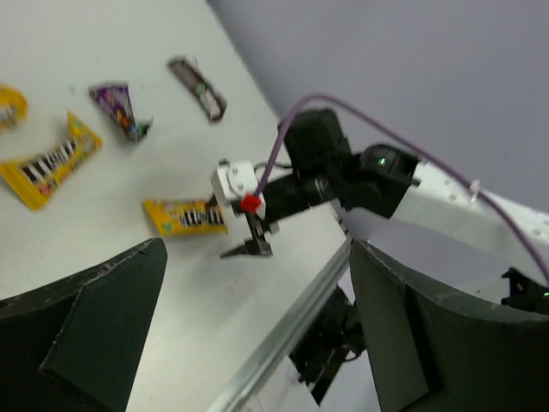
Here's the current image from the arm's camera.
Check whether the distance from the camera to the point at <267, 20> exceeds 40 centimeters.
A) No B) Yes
B
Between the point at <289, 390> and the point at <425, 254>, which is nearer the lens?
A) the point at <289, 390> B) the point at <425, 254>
A
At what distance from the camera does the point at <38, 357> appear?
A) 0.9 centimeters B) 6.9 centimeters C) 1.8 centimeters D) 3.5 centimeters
B
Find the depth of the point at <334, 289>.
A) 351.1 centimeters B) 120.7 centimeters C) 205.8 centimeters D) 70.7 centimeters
D
